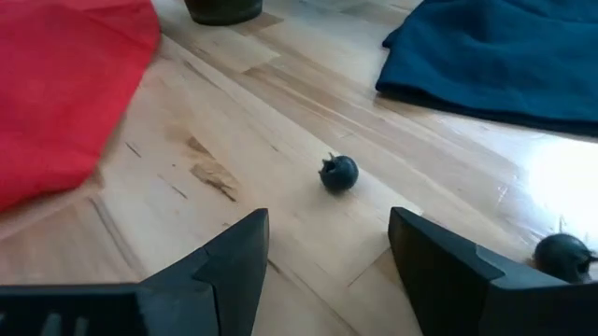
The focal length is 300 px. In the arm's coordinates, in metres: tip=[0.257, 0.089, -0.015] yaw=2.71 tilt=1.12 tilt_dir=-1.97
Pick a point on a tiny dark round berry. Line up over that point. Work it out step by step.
Tiny dark round berry: at (338, 175)
Going straight down, the gripper lands at: (334, 228)
Gap right in the picture ≈ 0.003 m
Gap up in the picture ≈ 0.018 m
Picture right, in the arm's axes = (cos(yaw), sin(yaw)) = (cos(2.71), sin(2.71)) = (-0.908, 0.418)
Picture up, in the arm's axes = (-sin(yaw), cos(yaw)) = (-0.418, -0.908)
Move = gap right × picture right + gap up × picture up = 0.003 × (-0.908, 0.418) + 0.018 × (-0.418, -0.908) = (-0.010, -0.015) m
Target = tip + move = (0.257, 0.089) + (-0.010, -0.015) = (0.247, 0.074) m
Distance to move = √((-0.010)² + (-0.015)²) = 0.018 m
Lined up already (within 0.02 m)? 0.018 < 0.02, so yes
